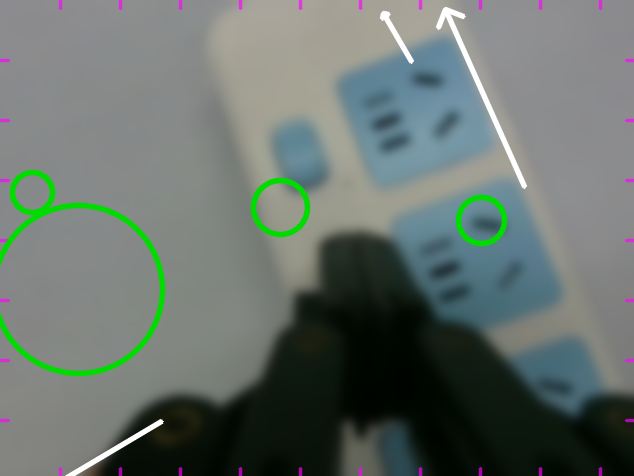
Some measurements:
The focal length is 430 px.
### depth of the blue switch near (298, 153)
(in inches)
approx. 4.6 inches

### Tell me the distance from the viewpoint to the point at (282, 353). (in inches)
approx. 2.6 inches

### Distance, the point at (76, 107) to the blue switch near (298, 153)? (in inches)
approx. 3.9 inches

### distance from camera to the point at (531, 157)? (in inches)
approx. 5.5 inches

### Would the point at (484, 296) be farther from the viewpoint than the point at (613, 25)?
nope

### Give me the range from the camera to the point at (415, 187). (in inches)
approx. 4.4 inches

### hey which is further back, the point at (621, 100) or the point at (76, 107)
the point at (76, 107)

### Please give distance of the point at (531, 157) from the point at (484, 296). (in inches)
approx. 2.3 inches

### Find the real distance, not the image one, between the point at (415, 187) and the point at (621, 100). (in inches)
approx. 3.3 inches

